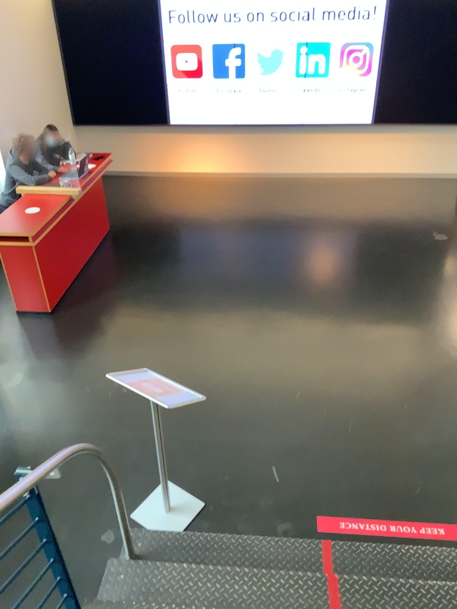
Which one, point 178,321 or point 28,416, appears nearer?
point 28,416

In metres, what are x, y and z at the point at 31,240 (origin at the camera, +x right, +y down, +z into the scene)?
(-1.83, -0.54, 4.69)

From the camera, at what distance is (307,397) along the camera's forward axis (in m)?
3.97

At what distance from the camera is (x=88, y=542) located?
2.93 metres

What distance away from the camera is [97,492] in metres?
3.24

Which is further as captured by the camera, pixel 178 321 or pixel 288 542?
pixel 178 321

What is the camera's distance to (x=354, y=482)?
3271 mm

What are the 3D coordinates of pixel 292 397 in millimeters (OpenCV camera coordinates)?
(514, 784, 3969)

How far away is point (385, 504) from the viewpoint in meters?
3.12

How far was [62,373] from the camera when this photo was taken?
4.25 m

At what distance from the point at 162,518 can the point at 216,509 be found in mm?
352

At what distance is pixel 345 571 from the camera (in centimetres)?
253

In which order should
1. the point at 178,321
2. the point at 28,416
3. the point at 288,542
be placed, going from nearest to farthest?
the point at 288,542, the point at 28,416, the point at 178,321

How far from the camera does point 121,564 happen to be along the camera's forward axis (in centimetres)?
263

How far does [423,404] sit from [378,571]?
1609mm

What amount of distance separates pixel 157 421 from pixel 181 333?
1.93 meters

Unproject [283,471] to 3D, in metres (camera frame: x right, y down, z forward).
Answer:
(0.37, 1.16, 3.36)

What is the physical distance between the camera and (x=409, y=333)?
4.64 m

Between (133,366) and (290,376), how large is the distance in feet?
4.35

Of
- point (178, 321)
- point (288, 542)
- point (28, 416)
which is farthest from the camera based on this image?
point (178, 321)

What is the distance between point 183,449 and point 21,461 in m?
1.12

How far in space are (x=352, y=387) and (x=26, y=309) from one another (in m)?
3.20
